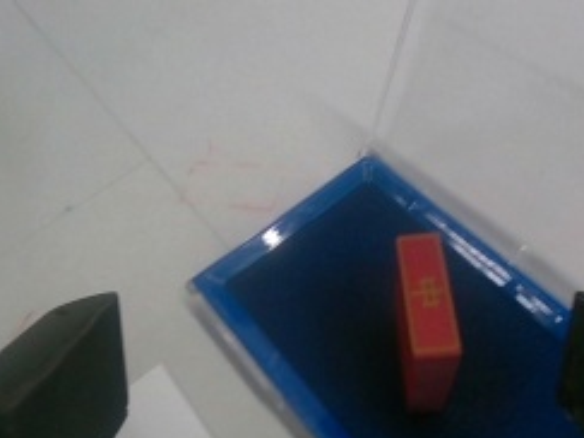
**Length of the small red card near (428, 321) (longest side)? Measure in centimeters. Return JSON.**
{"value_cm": 5}

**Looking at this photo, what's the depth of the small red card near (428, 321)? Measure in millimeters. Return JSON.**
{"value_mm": 118}

